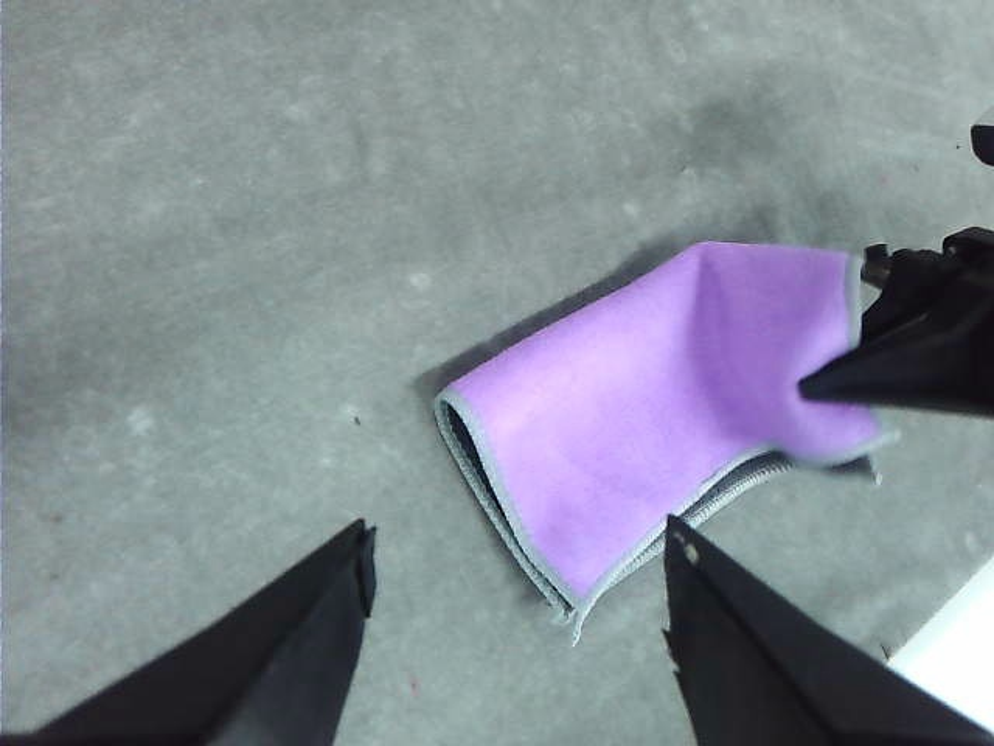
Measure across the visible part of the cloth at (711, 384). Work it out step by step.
Physical span ≈ 18.4 cm
Edge pixels: (494, 521), (858, 292)
Apparent span = √((858 − 494)² + (521 − 292)²) = 430 px
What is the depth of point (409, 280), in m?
0.323
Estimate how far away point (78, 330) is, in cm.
26.6
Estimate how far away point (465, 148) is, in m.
0.345
